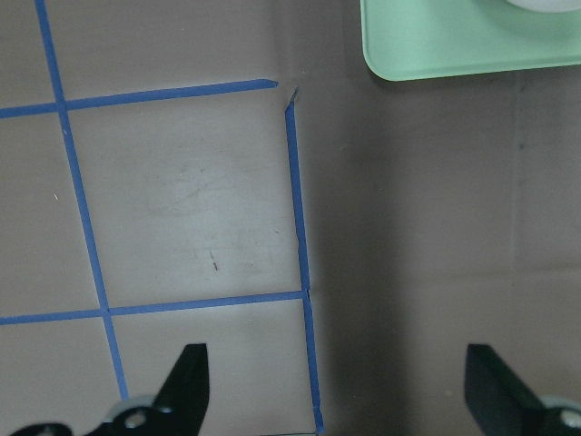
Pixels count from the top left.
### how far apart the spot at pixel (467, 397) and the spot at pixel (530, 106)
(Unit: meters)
Approx. 0.397 m.

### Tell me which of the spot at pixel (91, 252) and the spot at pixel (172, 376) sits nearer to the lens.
The spot at pixel (172, 376).

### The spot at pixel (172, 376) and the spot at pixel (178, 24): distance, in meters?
Approx. 0.394 m.

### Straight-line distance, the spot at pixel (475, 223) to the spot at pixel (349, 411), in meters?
Approx. 0.272 m.

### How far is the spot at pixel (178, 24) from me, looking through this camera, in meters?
Approx. 0.424 m.

